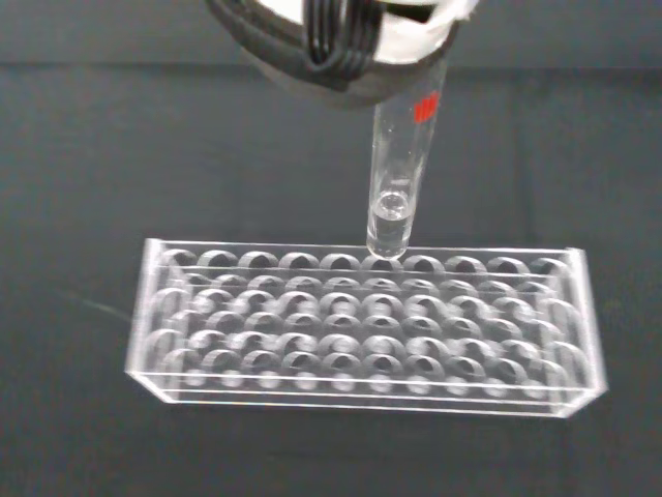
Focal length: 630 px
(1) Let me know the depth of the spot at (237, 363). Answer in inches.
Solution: Depth: 16.1in.
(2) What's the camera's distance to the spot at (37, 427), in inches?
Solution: Its depth is about 15.7in.
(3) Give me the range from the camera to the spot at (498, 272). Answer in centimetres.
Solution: Roughly 42.7cm.
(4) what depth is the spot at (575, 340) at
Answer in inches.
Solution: It's 14.3in away.
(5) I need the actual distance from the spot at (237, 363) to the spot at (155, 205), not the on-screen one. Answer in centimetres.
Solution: Around 13.9cm, point to point.
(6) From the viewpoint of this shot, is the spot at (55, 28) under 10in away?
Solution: no
